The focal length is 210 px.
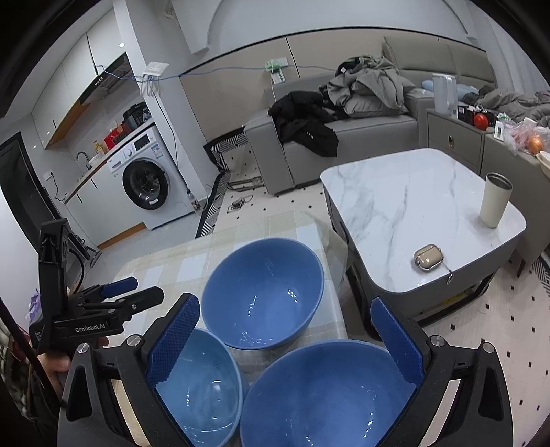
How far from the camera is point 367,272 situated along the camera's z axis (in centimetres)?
45.3

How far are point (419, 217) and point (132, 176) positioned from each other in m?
2.14

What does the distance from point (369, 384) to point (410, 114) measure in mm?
1752

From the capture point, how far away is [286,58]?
1448 millimetres

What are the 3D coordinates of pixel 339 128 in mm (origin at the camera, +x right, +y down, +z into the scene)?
(378, -749, 1271)

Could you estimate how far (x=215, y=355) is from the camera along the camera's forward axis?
0.866ft

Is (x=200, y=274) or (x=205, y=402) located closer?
(x=205, y=402)

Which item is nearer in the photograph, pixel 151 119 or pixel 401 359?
pixel 401 359

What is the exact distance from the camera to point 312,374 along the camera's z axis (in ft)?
0.71

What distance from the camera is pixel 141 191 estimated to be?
5.462 feet

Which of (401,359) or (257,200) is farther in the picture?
(257,200)

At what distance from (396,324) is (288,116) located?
146.2 centimetres

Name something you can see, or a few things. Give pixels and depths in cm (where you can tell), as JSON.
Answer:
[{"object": "tumbler", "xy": [495, 199]}, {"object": "marble coffee table", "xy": [405, 199], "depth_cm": 58.2}]

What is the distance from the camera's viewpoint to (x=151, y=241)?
5.857ft

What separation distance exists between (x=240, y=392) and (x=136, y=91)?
2.66 m

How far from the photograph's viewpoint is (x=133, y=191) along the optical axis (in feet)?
5.15

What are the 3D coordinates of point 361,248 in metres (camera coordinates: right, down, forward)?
(0.194, 0.026, 0.506)

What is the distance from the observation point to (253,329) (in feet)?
1.02
